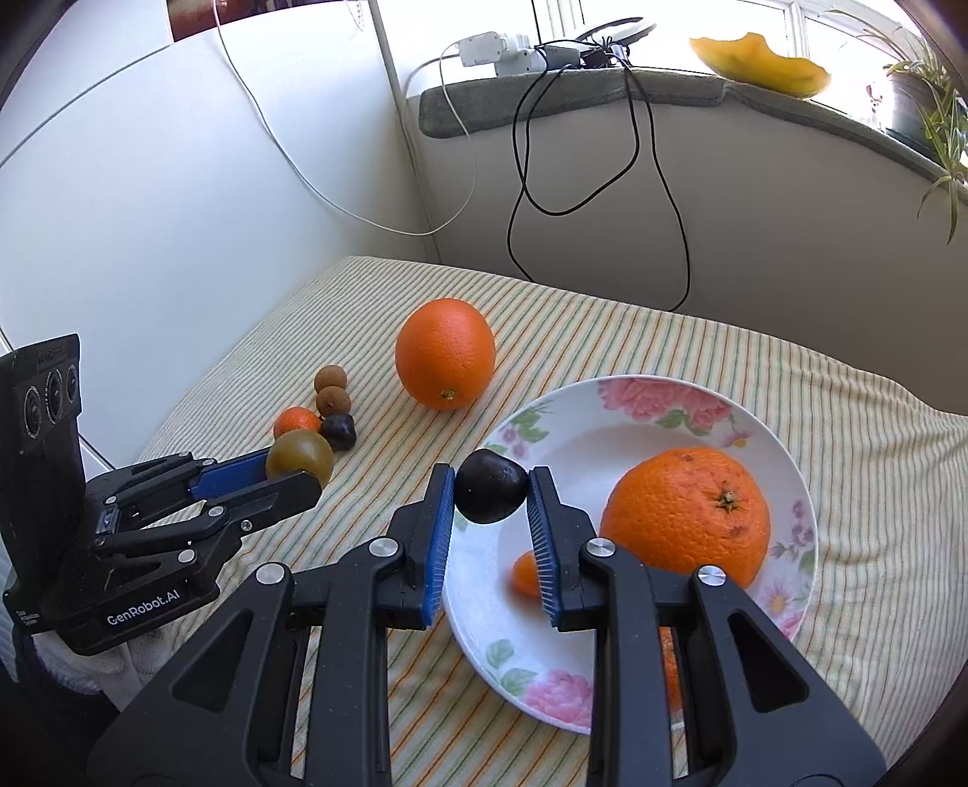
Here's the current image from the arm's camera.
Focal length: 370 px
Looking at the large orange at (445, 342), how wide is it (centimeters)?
6.1 centimeters

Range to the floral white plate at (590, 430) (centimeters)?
19.2 centimeters

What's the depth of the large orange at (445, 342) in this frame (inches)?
8.3 inches

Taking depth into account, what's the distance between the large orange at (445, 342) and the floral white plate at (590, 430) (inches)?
3.7 inches

